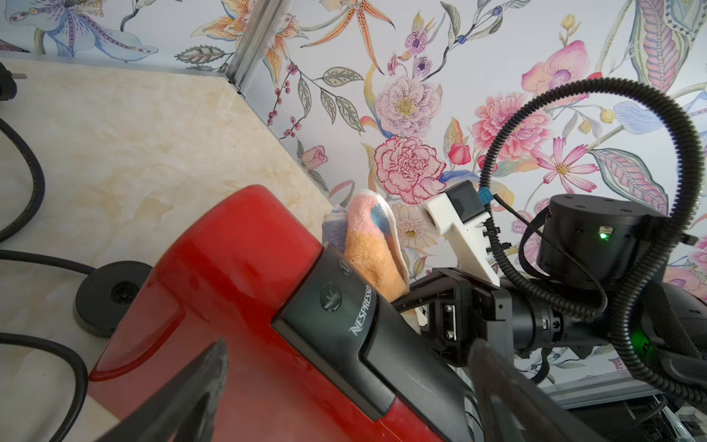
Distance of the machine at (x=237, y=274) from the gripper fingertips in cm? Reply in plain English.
The straight-line distance between the gripper tips and the machine at (x=237, y=274) is 6.2 centimeters.

